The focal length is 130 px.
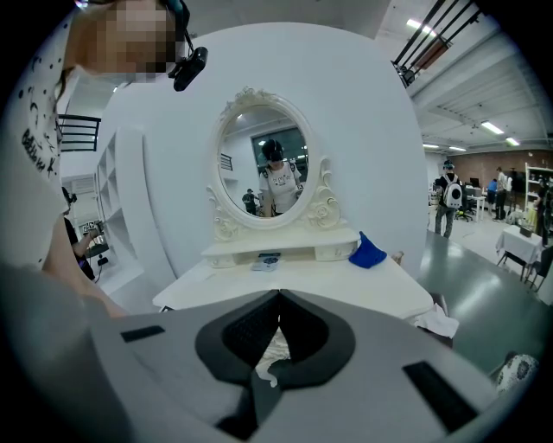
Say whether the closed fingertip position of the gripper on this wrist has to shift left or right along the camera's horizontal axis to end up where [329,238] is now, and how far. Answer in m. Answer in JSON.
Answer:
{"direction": "right", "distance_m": 0.218}

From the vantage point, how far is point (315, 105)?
1.541 ft

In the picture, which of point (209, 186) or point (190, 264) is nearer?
point (209, 186)

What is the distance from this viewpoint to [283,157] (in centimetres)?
57.4

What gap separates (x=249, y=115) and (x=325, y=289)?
2.671 feet

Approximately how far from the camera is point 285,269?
51.8 centimetres

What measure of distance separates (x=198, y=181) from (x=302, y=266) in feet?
2.387

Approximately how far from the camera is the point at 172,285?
507 millimetres

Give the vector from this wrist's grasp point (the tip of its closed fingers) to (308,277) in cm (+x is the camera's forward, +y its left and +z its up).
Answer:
(33.6, -11.8, -13.8)

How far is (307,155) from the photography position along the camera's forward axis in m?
0.542

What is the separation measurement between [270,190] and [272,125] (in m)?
0.318

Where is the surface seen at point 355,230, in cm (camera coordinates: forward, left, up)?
(57.3, -37.3, -3.1)

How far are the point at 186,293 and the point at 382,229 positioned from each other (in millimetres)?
946

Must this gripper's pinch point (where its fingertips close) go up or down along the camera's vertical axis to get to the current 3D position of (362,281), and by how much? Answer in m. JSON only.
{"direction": "down", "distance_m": 0.129}

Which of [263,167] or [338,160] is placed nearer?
[338,160]

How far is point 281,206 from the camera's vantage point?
62.8 centimetres

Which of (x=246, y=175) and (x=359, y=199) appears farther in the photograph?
(x=246, y=175)

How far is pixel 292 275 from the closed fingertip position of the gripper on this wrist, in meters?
0.397

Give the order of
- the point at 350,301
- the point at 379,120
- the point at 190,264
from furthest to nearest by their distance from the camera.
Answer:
1. the point at 190,264
2. the point at 379,120
3. the point at 350,301

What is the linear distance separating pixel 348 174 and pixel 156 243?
4.632 ft

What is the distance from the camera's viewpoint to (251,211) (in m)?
0.660

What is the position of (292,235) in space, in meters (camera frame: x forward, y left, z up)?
(0.602, -0.068, -0.055)

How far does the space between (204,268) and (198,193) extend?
435mm

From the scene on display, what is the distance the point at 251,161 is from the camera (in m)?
0.607

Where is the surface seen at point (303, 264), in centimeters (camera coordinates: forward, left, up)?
(52.9, -10.8, -16.9)

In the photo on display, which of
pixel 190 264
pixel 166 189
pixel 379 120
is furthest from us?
pixel 190 264

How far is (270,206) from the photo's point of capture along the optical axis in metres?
0.638
